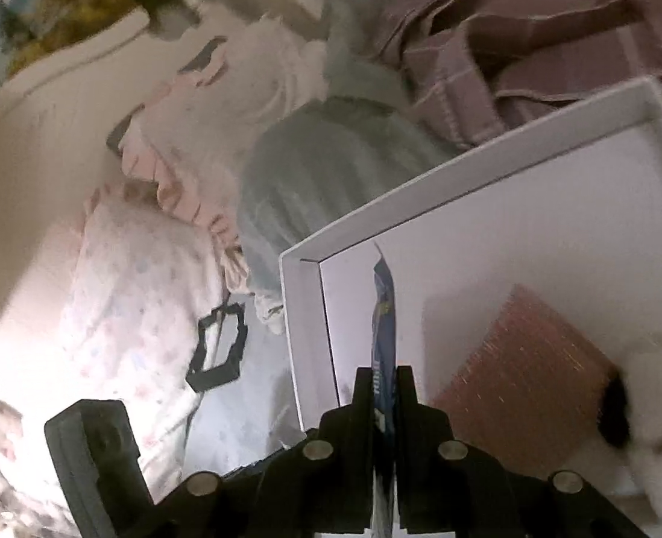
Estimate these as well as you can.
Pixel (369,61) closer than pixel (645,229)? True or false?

False.

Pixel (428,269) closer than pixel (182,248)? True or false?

True.

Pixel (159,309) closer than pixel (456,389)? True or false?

False.

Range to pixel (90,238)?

Approximately 61.7 centimetres.

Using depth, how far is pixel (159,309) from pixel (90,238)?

Approximately 21.9 centimetres.

